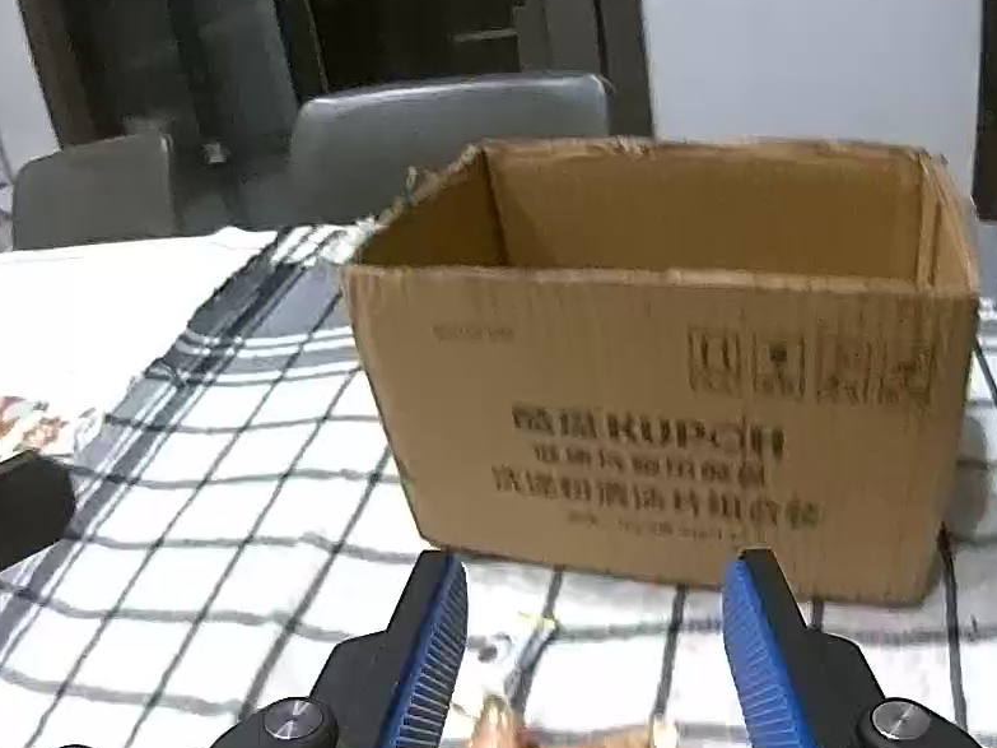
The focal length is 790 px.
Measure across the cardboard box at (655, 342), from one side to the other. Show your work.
True size: about 20.3 cm
Edge pixels: (632, 575), (675, 145)
Apparent size = sqrt((675 - 632)^2 + (575 - 145)^2) = 432 px
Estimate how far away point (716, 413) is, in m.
0.271
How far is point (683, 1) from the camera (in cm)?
125.5
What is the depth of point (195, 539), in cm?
39.3
